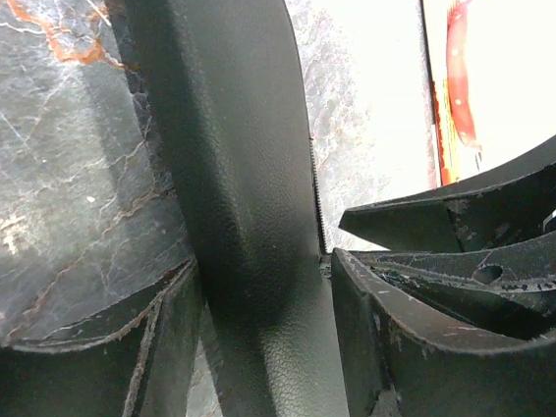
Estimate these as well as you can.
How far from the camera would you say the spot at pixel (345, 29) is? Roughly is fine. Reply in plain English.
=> Roughly 25 cm.
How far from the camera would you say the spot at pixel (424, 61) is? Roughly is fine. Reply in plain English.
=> Roughly 39 cm.
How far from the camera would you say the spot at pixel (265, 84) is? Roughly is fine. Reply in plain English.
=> Roughly 15 cm.
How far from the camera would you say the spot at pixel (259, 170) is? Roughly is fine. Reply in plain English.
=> Roughly 14 cm.
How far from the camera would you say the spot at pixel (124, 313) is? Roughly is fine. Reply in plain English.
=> Roughly 9 cm.
